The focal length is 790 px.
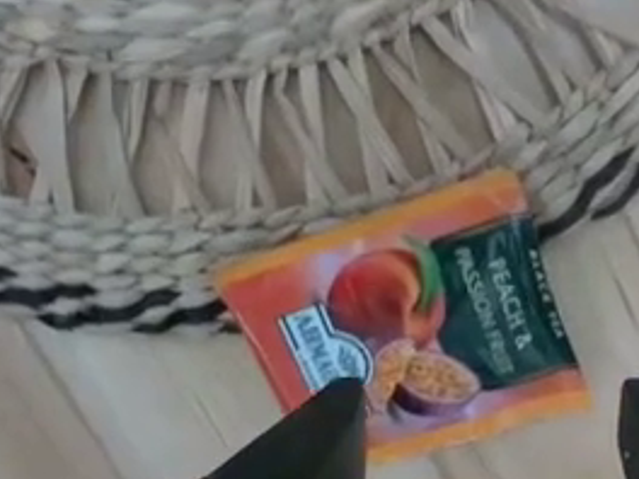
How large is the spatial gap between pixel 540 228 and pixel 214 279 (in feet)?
0.260

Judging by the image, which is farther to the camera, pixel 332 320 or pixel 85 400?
pixel 85 400

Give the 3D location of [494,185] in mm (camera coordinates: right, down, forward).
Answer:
(40, -12, 176)

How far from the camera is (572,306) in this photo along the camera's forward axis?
187mm

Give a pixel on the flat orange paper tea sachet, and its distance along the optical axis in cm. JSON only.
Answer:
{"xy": [412, 322], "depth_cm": 18.5}

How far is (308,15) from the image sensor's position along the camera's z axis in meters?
0.184

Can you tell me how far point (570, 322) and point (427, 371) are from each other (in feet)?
0.122

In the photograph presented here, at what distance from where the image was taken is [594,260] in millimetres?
184

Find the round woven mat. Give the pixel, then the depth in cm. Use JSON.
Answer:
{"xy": [250, 22], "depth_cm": 18.6}

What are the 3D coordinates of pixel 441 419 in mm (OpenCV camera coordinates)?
(31, 45, 194)

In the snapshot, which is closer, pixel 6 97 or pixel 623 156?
pixel 623 156

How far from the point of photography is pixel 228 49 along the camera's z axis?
0.188 meters

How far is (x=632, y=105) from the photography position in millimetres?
174

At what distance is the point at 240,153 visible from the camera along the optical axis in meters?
0.192

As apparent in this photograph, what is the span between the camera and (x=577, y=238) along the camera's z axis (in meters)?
0.183

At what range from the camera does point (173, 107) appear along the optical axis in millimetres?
194

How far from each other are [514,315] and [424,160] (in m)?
0.042
